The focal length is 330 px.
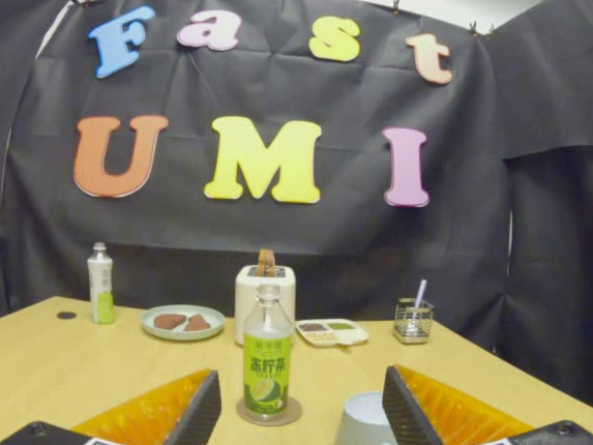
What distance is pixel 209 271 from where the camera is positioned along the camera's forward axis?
3.036 feet

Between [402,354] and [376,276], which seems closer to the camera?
[402,354]

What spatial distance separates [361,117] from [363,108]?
4.4cm

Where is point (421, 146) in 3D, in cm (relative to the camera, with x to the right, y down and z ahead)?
(41.9, -29.9, 104.5)

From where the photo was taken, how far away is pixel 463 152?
42.12 inches

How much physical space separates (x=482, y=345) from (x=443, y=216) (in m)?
0.566

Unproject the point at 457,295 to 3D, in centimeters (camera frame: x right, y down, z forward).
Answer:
(54.5, 27.8, 100.8)

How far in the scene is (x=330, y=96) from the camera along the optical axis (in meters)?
1.037

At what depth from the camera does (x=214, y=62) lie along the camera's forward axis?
996 millimetres

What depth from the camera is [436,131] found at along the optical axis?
1051 millimetres

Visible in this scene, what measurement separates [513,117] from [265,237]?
104.5cm

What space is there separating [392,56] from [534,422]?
4.319 feet

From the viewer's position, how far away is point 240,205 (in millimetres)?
960

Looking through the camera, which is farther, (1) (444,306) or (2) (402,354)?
(1) (444,306)

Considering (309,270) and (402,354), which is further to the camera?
(309,270)

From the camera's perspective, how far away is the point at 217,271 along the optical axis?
929 millimetres

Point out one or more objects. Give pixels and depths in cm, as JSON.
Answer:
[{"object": "coaster", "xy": [269, 415], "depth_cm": 35.4}, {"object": "cup", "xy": [363, 432], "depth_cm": 24.8}]

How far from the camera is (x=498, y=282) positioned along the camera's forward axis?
100.9cm
